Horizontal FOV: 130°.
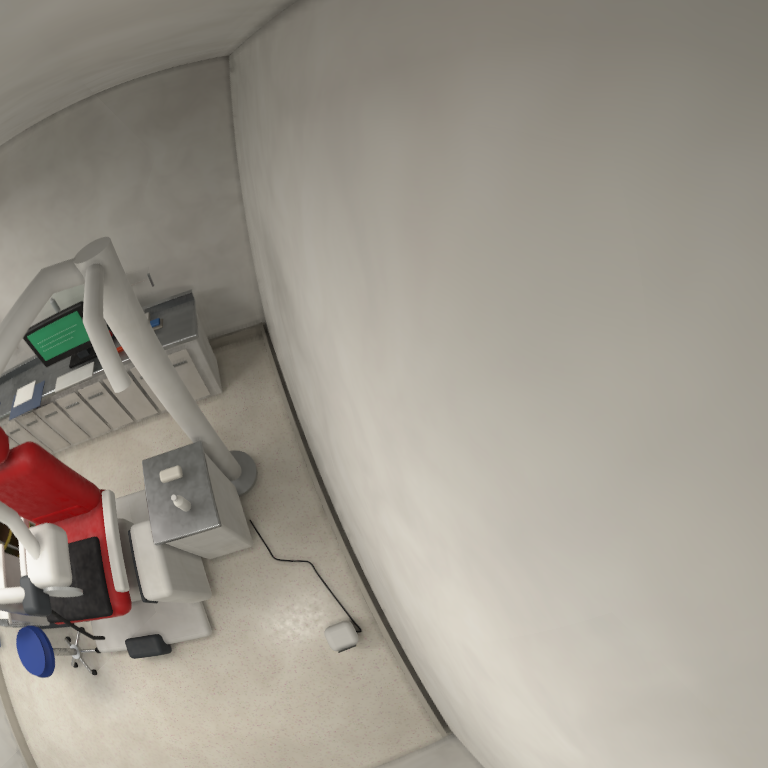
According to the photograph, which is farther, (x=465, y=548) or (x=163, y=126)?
(x=163, y=126)

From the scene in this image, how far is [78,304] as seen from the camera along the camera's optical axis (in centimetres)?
181.5

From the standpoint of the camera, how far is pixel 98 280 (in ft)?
2.817

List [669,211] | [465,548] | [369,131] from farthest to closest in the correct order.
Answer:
[465,548], [369,131], [669,211]

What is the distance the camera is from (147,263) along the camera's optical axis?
2418 millimetres

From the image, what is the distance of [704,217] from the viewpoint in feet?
0.250

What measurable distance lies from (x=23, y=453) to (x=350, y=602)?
244.1 cm

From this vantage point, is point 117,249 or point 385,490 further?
point 117,249

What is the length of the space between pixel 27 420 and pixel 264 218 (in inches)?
128.52

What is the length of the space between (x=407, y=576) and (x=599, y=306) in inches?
34.47

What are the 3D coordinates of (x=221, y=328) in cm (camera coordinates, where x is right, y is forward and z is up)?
(-181.6, 344.2, 62.0)

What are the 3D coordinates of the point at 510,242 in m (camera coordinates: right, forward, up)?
(0.078, 0.185, 0.087)

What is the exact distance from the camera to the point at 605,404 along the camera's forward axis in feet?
0.514

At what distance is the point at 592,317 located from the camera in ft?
0.491

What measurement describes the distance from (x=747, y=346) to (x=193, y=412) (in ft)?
7.138

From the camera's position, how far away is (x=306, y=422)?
2.288 m

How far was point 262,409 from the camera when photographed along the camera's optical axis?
3.169 m

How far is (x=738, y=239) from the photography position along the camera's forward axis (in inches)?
2.60

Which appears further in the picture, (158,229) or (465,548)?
(158,229)

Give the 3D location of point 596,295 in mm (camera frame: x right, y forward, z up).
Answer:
(107, 143, 45)

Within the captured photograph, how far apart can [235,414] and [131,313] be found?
208.6 cm

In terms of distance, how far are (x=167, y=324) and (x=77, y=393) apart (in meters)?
1.153

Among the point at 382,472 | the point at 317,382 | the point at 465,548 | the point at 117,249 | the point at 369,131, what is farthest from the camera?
the point at 117,249
